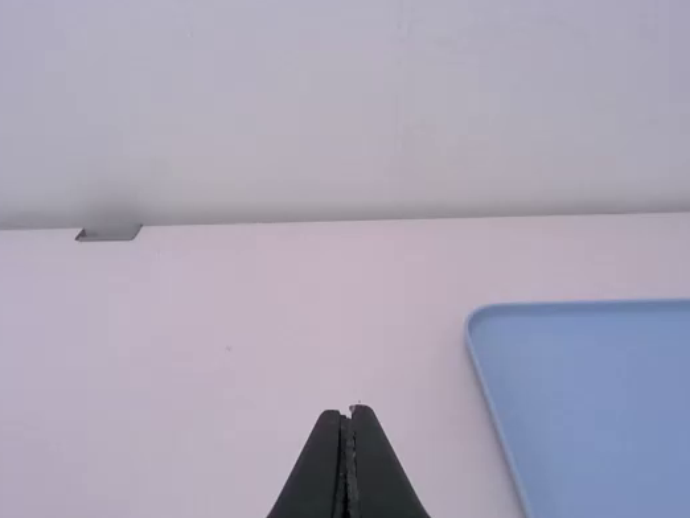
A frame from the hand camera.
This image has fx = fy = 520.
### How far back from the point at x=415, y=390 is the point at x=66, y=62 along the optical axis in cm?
My estimate is 13.8 cm.

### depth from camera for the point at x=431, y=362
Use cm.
The depth is 39.2 cm.

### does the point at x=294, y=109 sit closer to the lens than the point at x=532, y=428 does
No.

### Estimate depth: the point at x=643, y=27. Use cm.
Depth: 49.7 cm.

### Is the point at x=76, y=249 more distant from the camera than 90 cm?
No.

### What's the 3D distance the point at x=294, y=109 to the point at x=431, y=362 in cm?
Looks like 29.6 cm.

